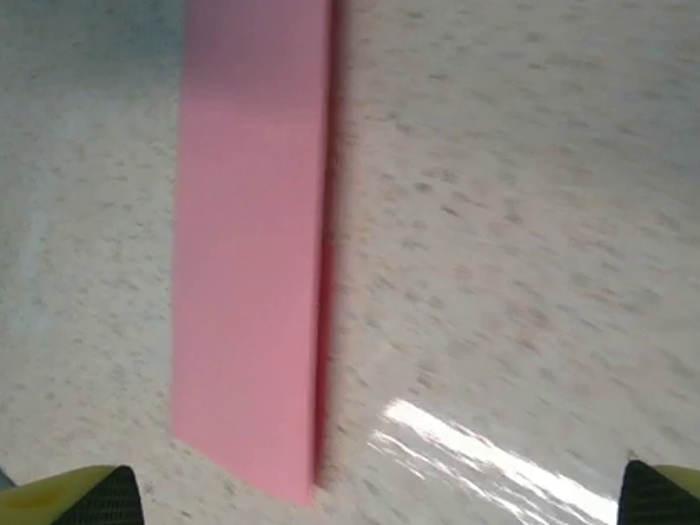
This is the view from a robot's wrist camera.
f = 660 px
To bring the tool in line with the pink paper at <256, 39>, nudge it left.
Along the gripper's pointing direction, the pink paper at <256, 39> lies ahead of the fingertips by 19.5 centimetres.
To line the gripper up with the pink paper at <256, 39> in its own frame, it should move 4.7 centimetres to the left and 3.6 centimetres up.
